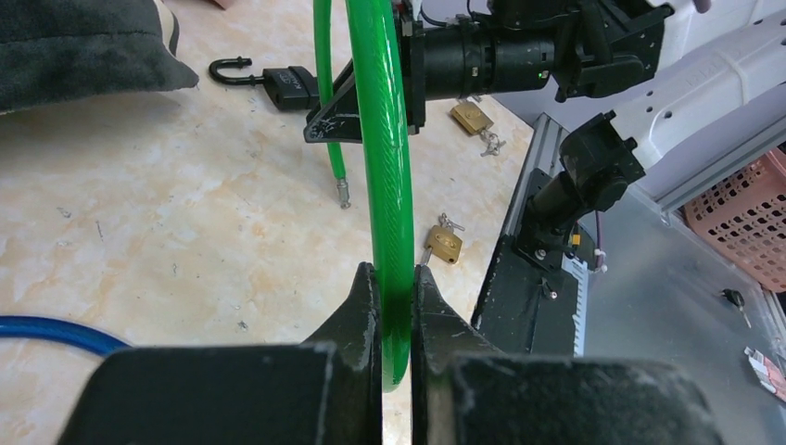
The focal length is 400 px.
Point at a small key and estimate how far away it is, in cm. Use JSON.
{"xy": [732, 294], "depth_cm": 67.9}
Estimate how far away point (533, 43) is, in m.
0.303
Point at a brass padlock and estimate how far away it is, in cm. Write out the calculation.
Position in the image: (467, 113)
Edge pixels: (459, 104), (482, 129)
Size in the image = √((482 - 459)² + (129 - 104)²) = 34 px
True size ≈ 5.3 cm
Distance = focal length × true size / size in the image = 400 × 5.3 / 34 = 62.4 cm
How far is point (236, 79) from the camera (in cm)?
42.3
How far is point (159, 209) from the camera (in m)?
0.309
